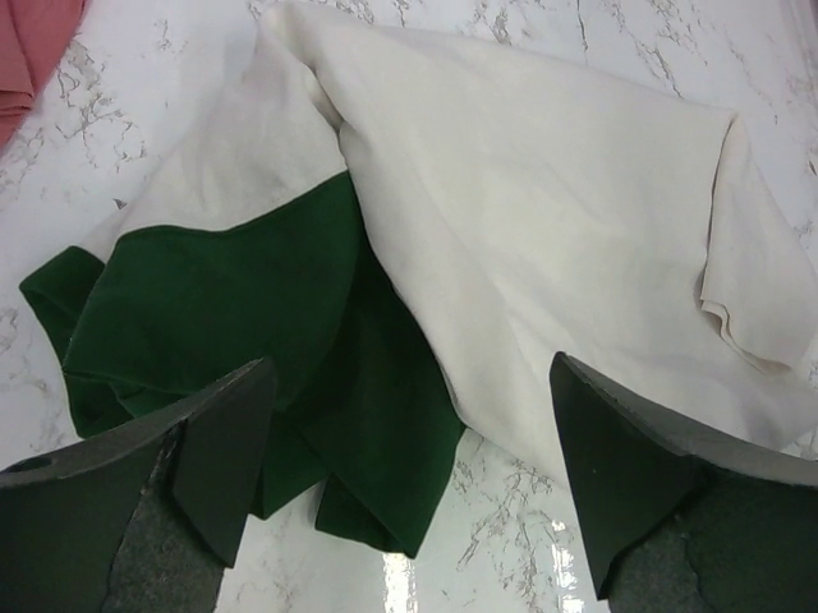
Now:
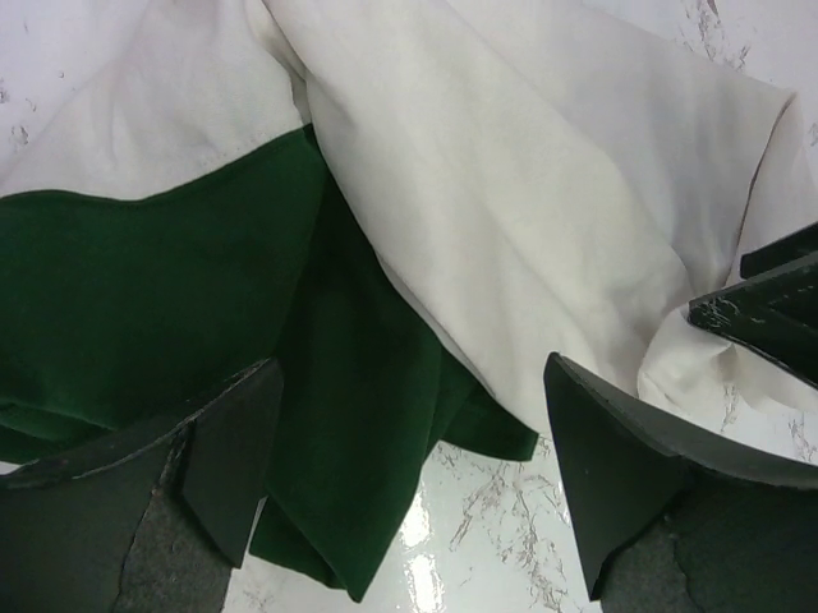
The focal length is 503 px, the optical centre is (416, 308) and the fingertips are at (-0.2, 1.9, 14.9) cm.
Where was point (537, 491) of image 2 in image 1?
[538, 525]
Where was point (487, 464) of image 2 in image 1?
[495, 494]
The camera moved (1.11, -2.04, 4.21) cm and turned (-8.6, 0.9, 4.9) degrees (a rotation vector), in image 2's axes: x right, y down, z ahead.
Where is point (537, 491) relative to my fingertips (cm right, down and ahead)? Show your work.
In image 1: (538, 525)
Lens distortion: small
Without the rotation = (538, 525) rotated by (8.6, -0.9, -4.9) degrees = (538, 430)
Parallax in y = 430 - 491 = -61 px
Pixels from centre = 430 - 308 = 122 px
Depth = (focal length * move down - pixels from centre * move ahead) / parallax = (503 * (-2.04) - 122 * 4.21) / (-61) = (-1026.12 - 513.62) / (-61) = -1539.74 / (-61) = 25.2 cm
Right of the camera = (x - centre x) * depth / focal length = (537 - 416) * 25.2 / 503 = 6.1 cm
Down from the camera = (y - centre y) * depth / focal length = (491 - 308) * 25.2 / 503 = 9.2 cm
Offset = (right, down, depth) - fingertips = (6.1, 9.2, 25.2) - (-0.2, 1.9, 14.9) = (6.3, 7.3, 10.3) cm
Would closing now pinch that exact spot? no
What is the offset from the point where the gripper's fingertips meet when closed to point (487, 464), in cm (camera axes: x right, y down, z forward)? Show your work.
In image 1: (495, 494)
Lens distortion: small
Without the rotation = (495, 494) rotated by (8.6, -0.9, -4.9) degrees = (496, 405)
Parallax in y = 405 - 464 = -59 px
Pixels from centre = 405 - 308 = 97 px
Depth = (focal length * move down - pixels from centre * move ahead) / parallax = (503 * (-2.04) - 97 * 4.21) / (-59) = (-1026.12 - 408.37) / (-59) = -1434.49 / (-59) = 24.3 cm
Right of the camera = (x - centre x) * depth / focal length = (487 - 416) * 24.3 / 503 = 3.4 cm
Down from the camera = (y - centre y) * depth / focal length = (464 - 308) * 24.3 / 503 = 7.5 cm
Offset = (right, down, depth) - fingertips = (3.4, 7.5, 24.3) - (-0.2, 1.9, 14.9) = (3.6, 5.6, 9.4) cm
Would closing now pinch that exact spot? no
